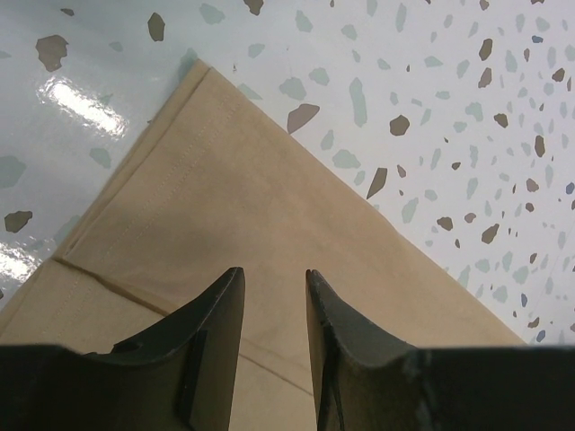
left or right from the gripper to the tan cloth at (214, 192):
Left
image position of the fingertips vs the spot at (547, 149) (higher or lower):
Lower
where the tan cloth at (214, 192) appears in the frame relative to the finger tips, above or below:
Above
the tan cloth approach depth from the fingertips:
2.6 inches
